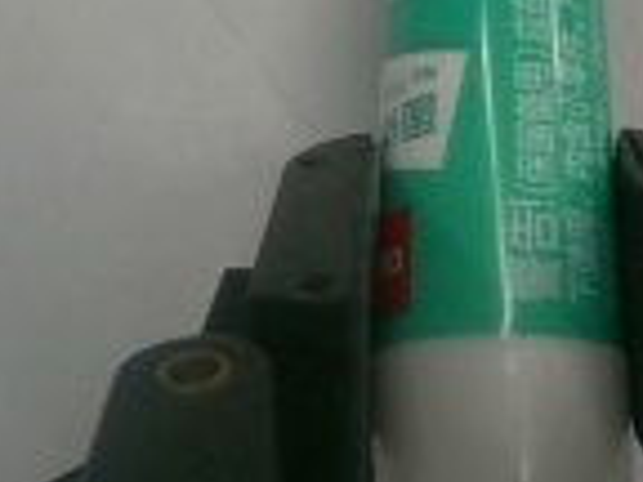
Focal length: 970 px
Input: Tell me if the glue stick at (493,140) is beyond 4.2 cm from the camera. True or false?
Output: true
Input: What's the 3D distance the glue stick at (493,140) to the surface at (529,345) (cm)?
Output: It's about 1.8 cm.
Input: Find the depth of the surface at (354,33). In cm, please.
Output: Roughly 13.0 cm from the viewpoint.
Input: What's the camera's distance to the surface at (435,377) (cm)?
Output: Estimated at 8.4 cm.
